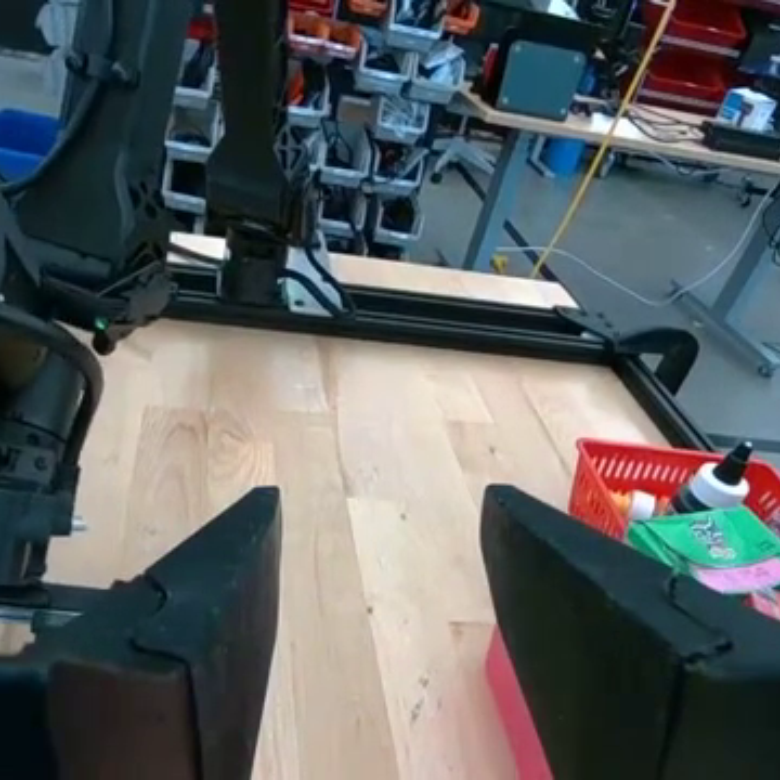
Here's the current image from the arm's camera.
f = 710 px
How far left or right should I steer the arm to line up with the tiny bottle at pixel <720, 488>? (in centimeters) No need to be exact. right: 22 cm
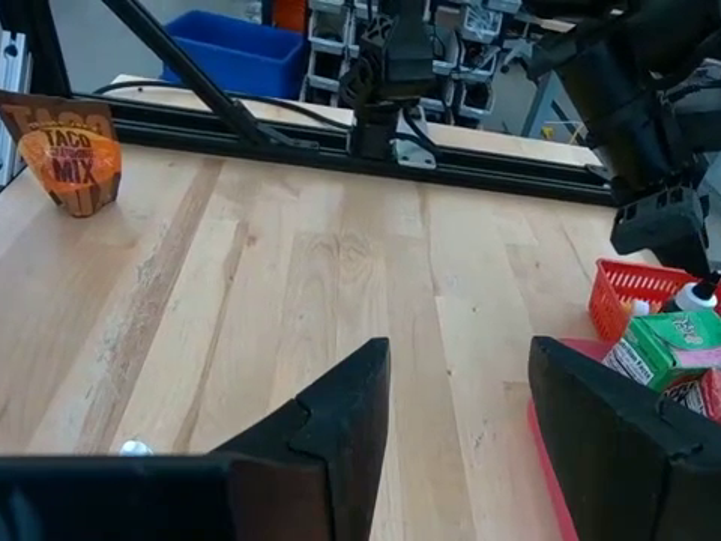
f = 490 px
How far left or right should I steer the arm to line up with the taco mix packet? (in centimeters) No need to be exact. left: 30 cm
